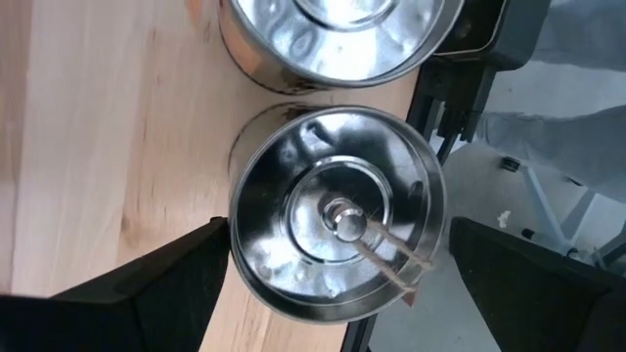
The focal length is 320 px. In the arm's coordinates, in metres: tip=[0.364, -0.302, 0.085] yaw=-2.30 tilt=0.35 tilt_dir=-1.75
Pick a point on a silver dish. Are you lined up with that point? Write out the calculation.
Silver dish: at (333, 215)
Where the gripper would land: (344, 234)
Gap right in the picture ≈ -0.006 m
Gap up in the picture ≈ 0.008 m
Picture right, in the arm's axes = (cos(yaw), sin(yaw)) = (cos(-2.30), sin(-2.30)) = (-0.666, -0.746)
Picture up, in the arm's axes = (-sin(yaw), cos(yaw)) = (0.746, -0.666)
Move = gap right · picture right + gap up · picture up = -0.006 · (-0.666, -0.746) + 0.008 · (0.746, -0.666) = (0.010, -0.001) m
Goal = tip + move = (0.364, -0.302) + (0.010, -0.001) = (0.374, -0.303) m
Distance to move = √(0.010² + (-0.001)²) = 0.010 m
Lined up (within 0.02 m)? 0.010 < 0.02, so yes
